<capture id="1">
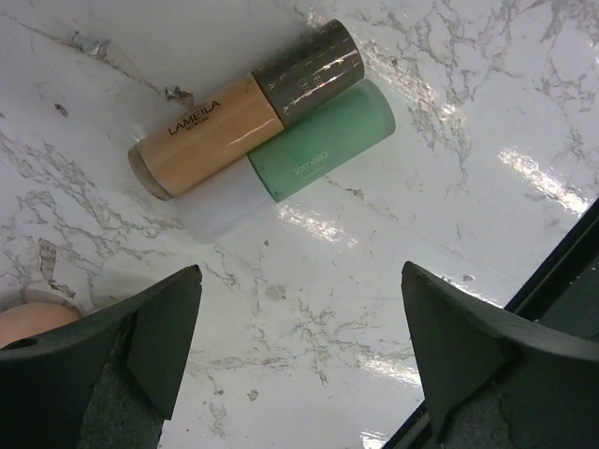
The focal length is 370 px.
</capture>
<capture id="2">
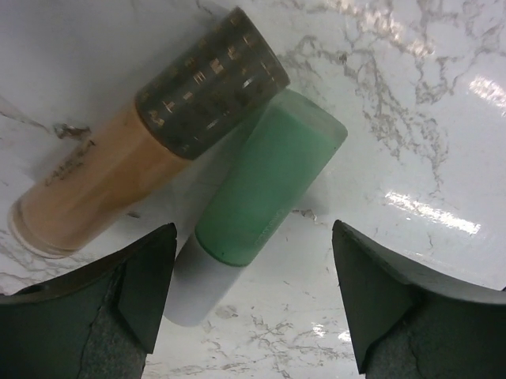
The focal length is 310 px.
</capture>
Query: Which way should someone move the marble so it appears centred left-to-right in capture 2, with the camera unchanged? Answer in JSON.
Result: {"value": "left"}
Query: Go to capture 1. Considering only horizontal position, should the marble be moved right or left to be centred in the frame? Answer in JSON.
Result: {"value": "left"}
